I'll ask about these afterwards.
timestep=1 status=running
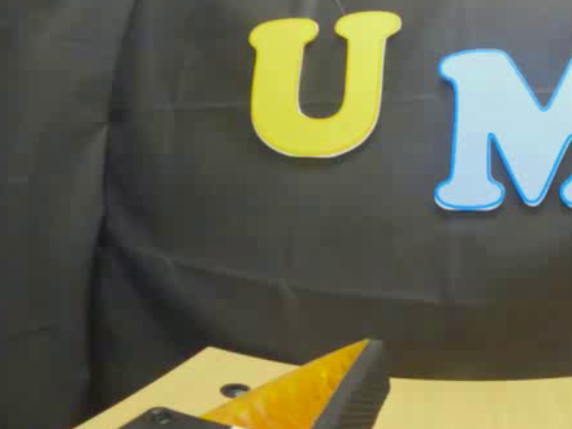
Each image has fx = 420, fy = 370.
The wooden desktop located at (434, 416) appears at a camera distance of 0.555m.
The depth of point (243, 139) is 0.699m.
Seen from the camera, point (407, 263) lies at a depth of 0.593m.
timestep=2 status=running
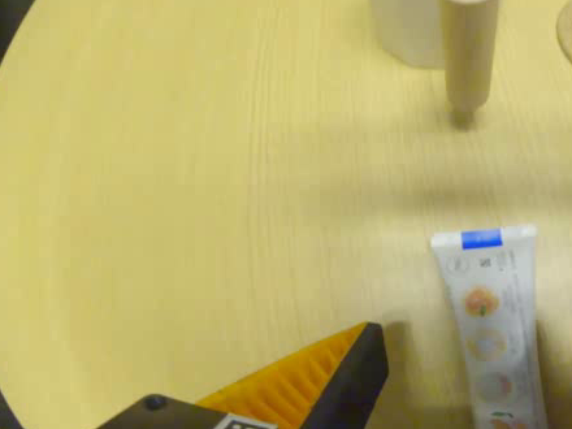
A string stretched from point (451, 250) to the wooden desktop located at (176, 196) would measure 0.163m.
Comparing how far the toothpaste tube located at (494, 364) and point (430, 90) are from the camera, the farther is point (430, 90).
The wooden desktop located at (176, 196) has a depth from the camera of 0.252m.
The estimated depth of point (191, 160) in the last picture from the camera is 0.254m.
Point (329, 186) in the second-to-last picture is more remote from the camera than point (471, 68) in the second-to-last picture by 0.127m.
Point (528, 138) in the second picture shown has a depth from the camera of 0.182m.
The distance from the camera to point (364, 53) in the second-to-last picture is 0.585m.
